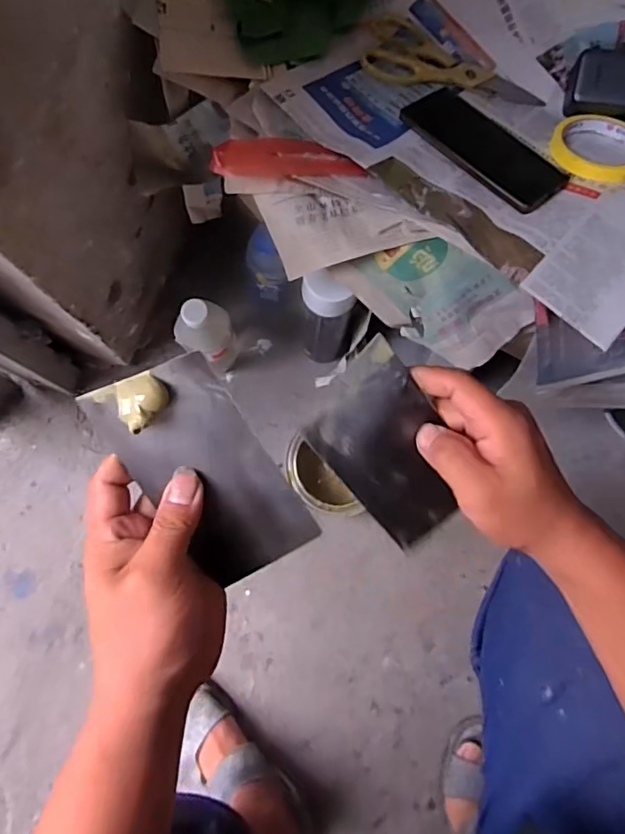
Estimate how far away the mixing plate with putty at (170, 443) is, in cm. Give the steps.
Edge pixels: (112, 383), (246, 576)
Physical span ≈ 13.0 cm
Span in the image = √((246 − 112)² + (576 − 383)²) = 235 px
Focal length ≈ 550 px
Depth = focal length × physical span ÷ span in the image = 550 × 13.0 ÷ 235 = 30.4 cm
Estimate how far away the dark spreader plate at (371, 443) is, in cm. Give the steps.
Edge pixels: (342, 375), (456, 512)
Physical span ≈ 11.2 cm
Span in the image = √((456 − 342)² + (512 − 375)²) = 178 px
Depth = focal length × physical span ÷ span in the image = 550 × 11.2 ÷ 178 = 34.6 cm
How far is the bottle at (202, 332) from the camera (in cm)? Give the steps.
Edge pixels: (180, 308), (237, 355)
Physical span ≈ 9.8 cm
Span in the image = √((237 − 180)² + (355 − 308)²) = 74 px
Depth = focal length × physical span ÷ span in the image = 550 × 9.8 ÷ 74 = 72.8 cm
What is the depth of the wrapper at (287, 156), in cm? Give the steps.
Edge pixels: (210, 168), (365, 169)
Physical span ≈ 14.1 cm
Span in the image = √((365 − 210)² + (169 − 168)²) = 155 px
Depth = focal length × physical span ÷ span in the image = 550 × 14.1 ÷ 155 = 50.0 cm
